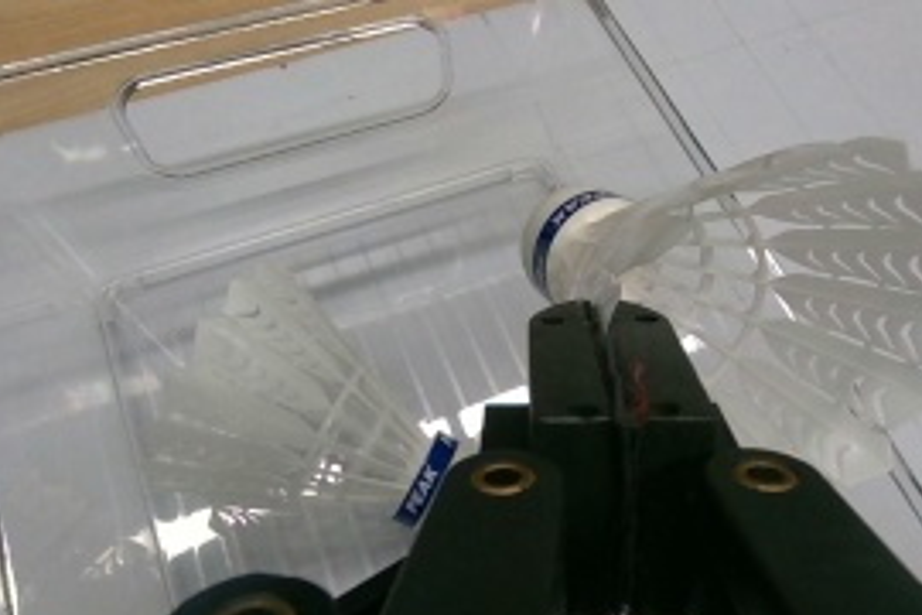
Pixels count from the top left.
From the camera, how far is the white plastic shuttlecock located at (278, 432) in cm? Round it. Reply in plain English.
The white plastic shuttlecock located at (278, 432) appears at a camera distance of 16 cm.
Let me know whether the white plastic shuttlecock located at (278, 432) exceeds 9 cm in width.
nope
